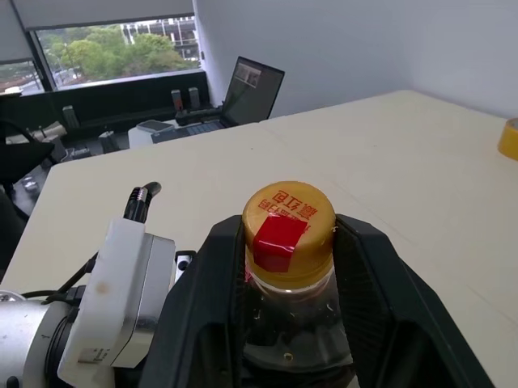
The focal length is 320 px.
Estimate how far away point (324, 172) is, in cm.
44.6
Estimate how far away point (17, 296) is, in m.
0.151
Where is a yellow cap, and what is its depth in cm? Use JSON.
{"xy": [289, 223], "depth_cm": 8.9}
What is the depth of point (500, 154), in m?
0.447
